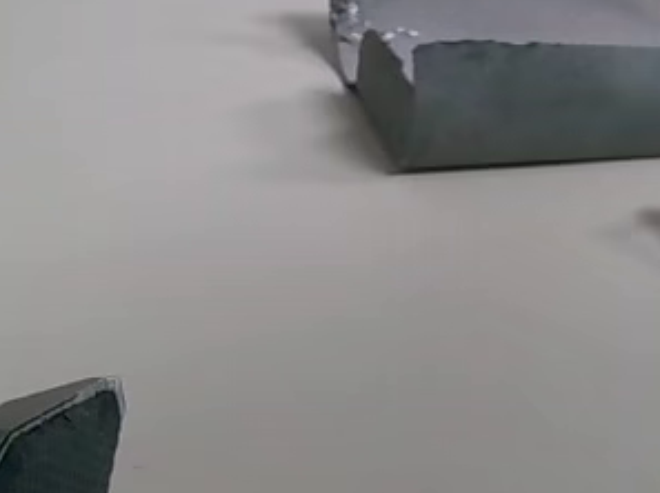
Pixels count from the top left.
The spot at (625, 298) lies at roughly 9.4 in from the camera.
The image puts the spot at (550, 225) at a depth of 10.5 in.
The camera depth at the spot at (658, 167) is 11.8 in.
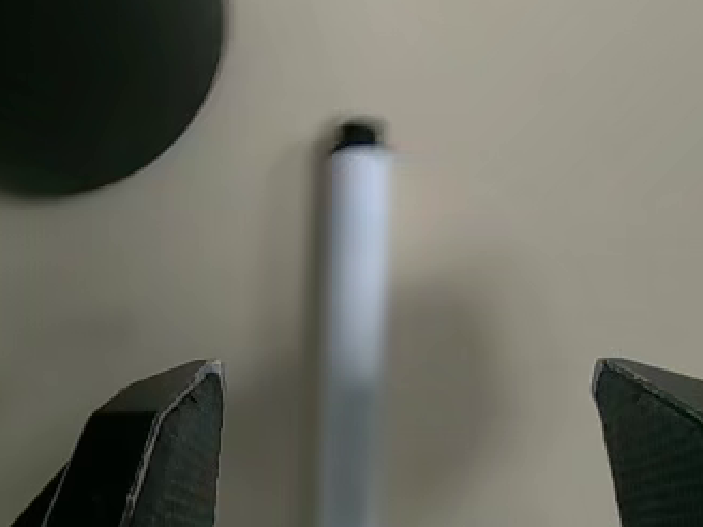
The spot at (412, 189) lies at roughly 5.4 in from the camera.
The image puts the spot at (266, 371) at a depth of 5.2 in.
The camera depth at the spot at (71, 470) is 2.8 in.
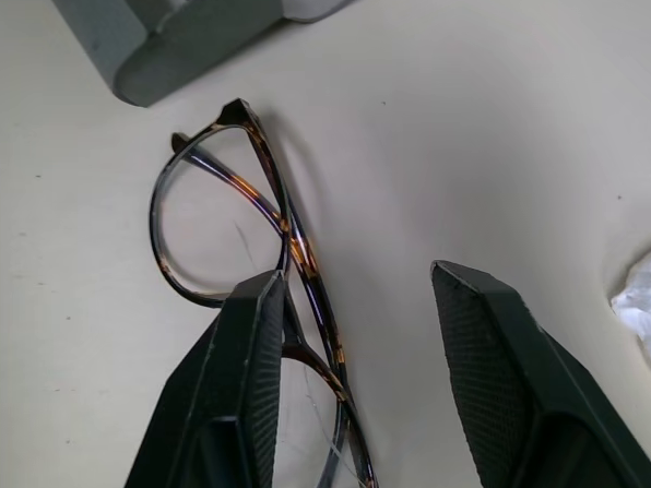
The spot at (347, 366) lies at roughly 5.5 in from the camera.
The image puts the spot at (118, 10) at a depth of 4.6 in.
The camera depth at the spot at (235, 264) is 5.5 in.
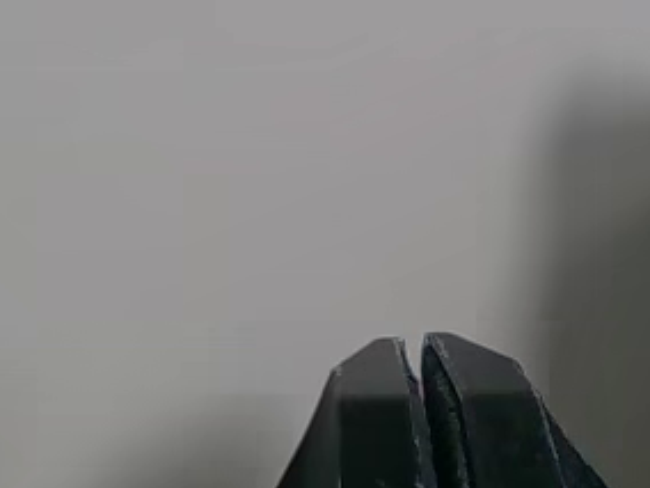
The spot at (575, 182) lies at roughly 5.6 in from the camera.
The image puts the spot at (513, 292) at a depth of 5.3 in.
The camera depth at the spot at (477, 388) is 3.0 in.
